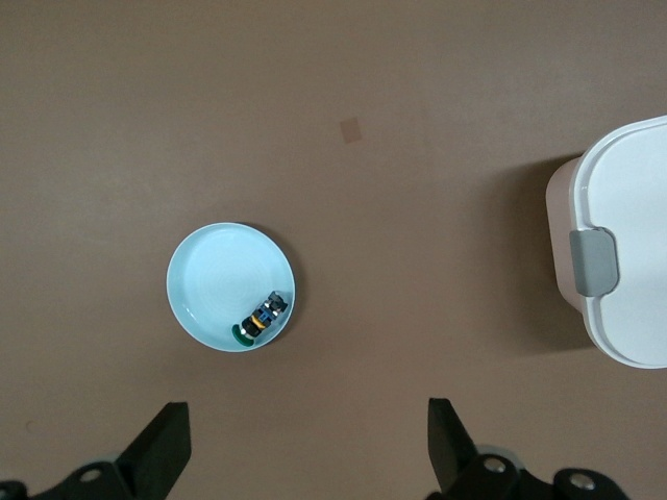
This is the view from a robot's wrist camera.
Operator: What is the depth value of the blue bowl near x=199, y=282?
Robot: Roughly 582 mm
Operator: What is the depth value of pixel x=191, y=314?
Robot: Roughly 589 mm
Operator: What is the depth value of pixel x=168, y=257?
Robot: Roughly 586 mm
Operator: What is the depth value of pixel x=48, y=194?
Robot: Roughly 590 mm
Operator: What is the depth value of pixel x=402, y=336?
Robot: Roughly 568 mm
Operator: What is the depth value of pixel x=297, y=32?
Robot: Roughly 522 mm
